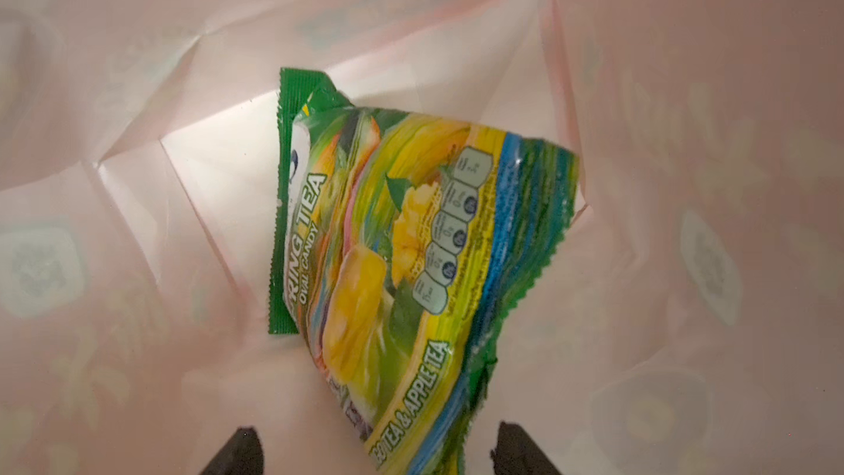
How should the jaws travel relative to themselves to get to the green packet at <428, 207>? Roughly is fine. About 1 cm to the right, 4 cm up and 4 cm forward.
